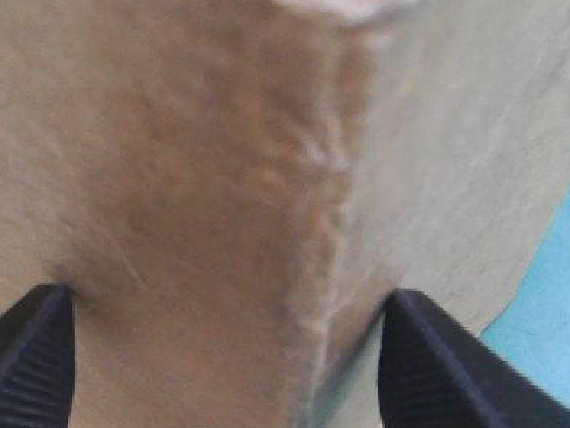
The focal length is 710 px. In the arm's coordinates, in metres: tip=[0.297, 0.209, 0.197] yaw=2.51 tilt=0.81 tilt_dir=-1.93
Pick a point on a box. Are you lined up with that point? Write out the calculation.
Box: pixel (119, 197)
Going straight down, the gripper lands at: (227, 337)
Offset right in the image ~ -0.005 m
Offset up in the image ~ 0.012 m
Image right, in the arm's axes = (cos(yaw), sin(yaw)) = (cos(2.51), sin(2.51)) = (-0.807, 0.590)
Image up, in the arm's axes = (-sin(yaw), cos(yaw)) = (-0.590, -0.807)
Move = offset right * image right + offset up * image up = -0.005 * (-0.807, 0.590) + 0.012 * (-0.590, -0.807) = (-0.003, -0.013) m
Goal = tip + move = (0.297, 0.209) + (-0.003, -0.013) = (0.294, 0.196) m
Distance to move = sqrt((-0.003)**2 + (-0.013)**2) = 0.013 m
Lined up (within 0.02 m)? 0.013 < 0.02, so yes
